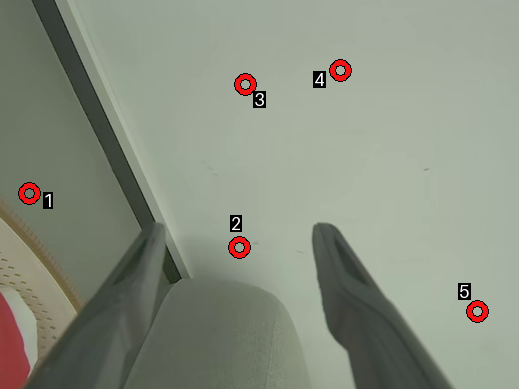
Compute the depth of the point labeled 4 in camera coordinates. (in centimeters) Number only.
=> 58.3
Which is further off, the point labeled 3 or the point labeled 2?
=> point labeled 2
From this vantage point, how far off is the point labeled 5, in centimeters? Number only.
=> 77.9
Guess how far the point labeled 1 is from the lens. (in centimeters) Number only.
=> 57.3
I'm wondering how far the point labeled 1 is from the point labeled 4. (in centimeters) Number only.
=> 52.4
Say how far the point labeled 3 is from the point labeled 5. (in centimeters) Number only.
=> 66.0
